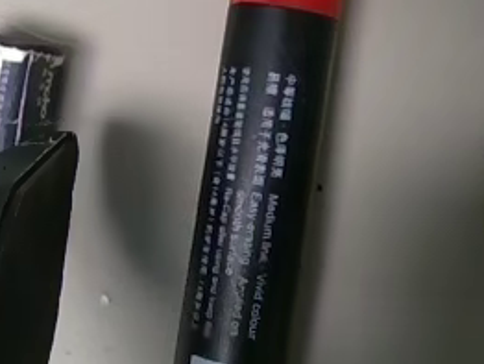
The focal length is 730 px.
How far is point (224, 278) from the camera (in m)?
0.116
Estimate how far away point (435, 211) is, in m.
0.123
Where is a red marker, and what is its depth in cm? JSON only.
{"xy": [268, 117], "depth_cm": 11.6}
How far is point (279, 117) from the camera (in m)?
0.116
